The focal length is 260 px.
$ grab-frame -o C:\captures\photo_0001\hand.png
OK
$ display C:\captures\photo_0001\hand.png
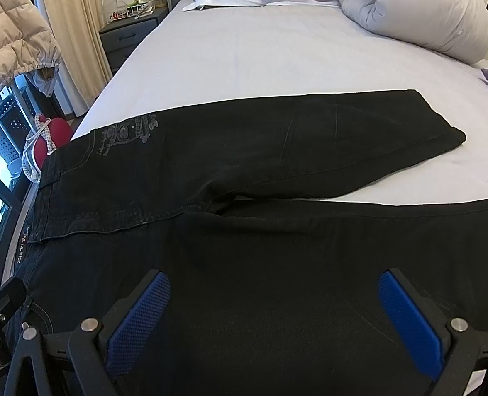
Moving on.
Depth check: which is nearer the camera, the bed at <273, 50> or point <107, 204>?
point <107, 204>
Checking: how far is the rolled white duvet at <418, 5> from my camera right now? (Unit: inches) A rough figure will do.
21 inches
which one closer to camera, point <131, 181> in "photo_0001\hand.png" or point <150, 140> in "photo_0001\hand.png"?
point <131, 181> in "photo_0001\hand.png"
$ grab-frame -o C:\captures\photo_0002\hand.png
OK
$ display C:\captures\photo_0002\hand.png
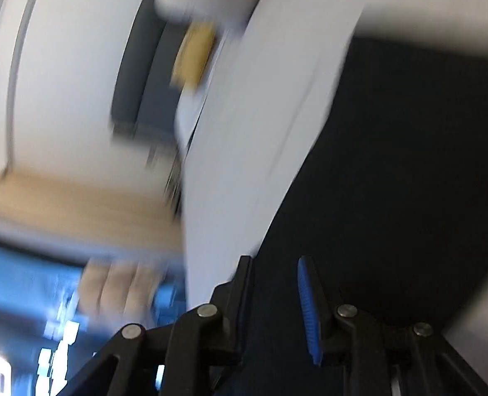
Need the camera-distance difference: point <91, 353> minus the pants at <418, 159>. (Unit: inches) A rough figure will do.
40 inches
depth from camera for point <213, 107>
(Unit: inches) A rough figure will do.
36 inches
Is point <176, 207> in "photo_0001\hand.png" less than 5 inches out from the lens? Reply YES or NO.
NO
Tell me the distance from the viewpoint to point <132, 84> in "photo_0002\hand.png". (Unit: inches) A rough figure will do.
66 inches
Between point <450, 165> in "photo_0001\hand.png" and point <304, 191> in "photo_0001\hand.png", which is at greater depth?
point <450, 165> in "photo_0001\hand.png"
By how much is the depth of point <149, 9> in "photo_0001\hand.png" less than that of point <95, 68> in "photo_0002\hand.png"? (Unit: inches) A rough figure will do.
12 inches
